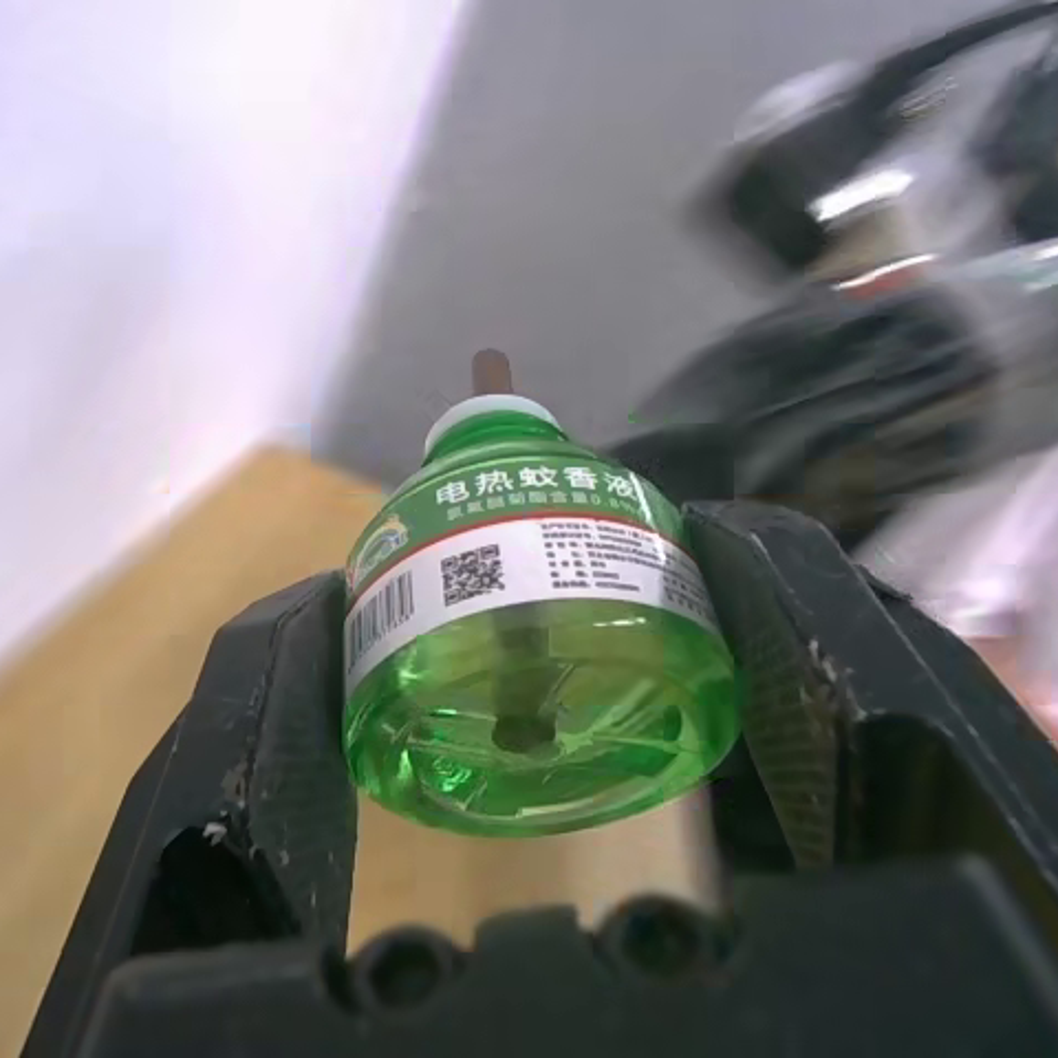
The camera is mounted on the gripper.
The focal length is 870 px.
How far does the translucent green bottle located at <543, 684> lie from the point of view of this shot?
Looks like 8.4 centimetres.

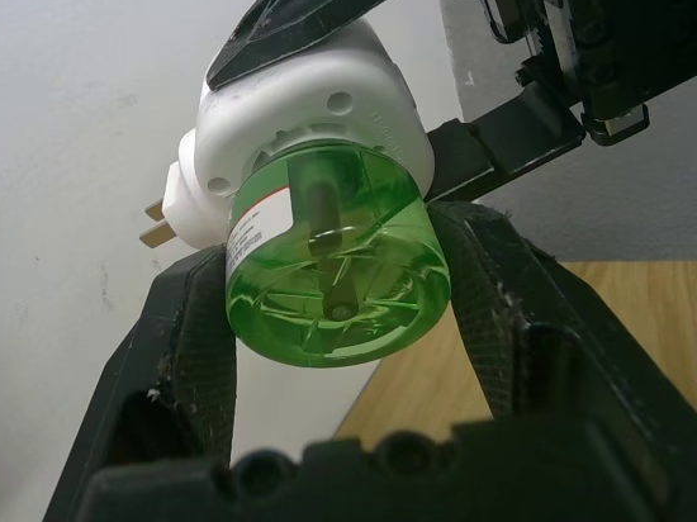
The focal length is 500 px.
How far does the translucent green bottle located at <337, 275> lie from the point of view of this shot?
Looks like 8.8 centimetres.

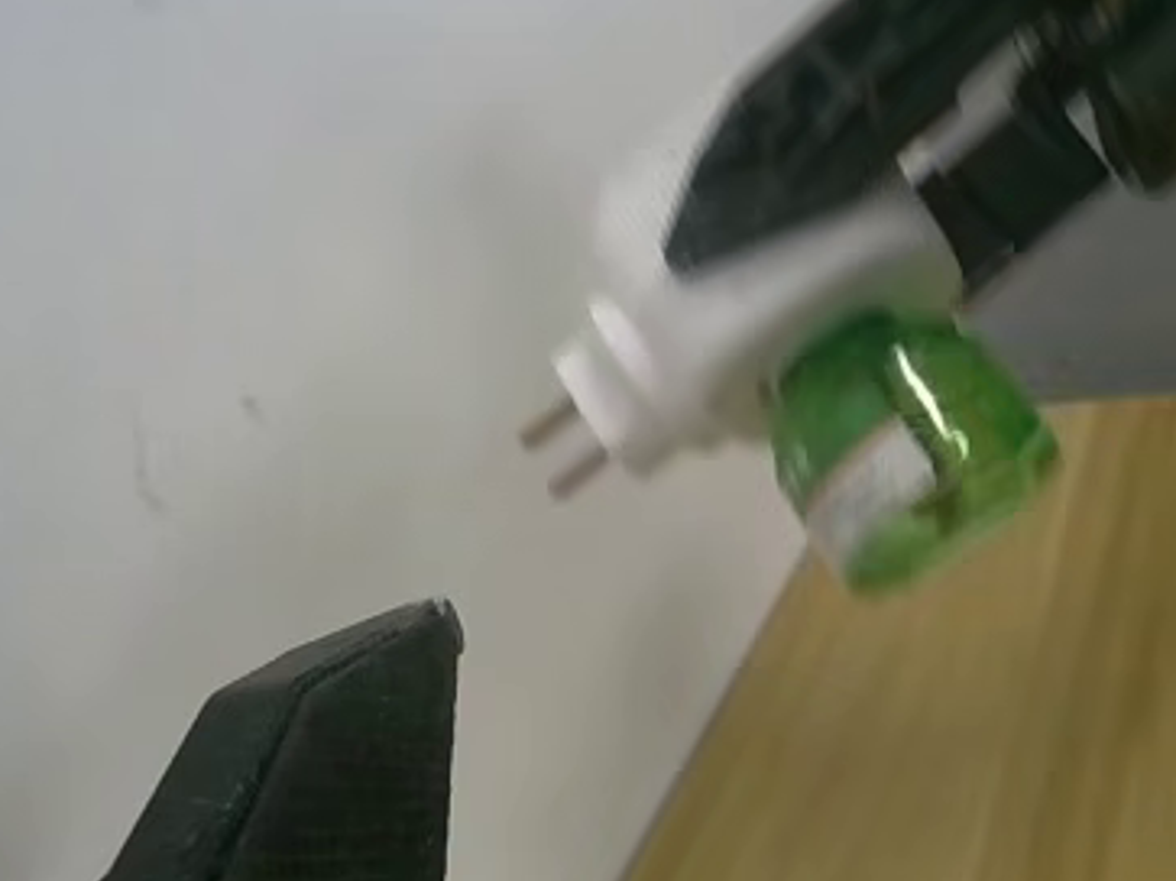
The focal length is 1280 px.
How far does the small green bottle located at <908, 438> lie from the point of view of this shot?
Looks like 19.5 centimetres.

